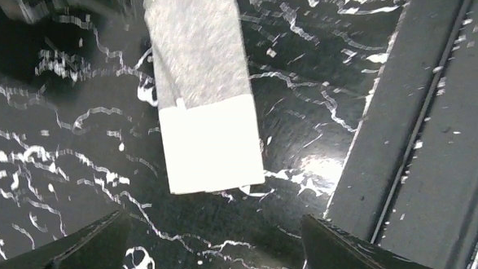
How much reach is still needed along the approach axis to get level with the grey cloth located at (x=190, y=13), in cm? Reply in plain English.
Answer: Along the gripper's pointing direction, the grey cloth located at (x=190, y=13) lies ahead of the fingertips by 20.9 centimeters.
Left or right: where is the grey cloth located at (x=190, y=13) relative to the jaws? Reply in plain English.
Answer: To bring the tool in line with the grey cloth located at (x=190, y=13), nudge it left.
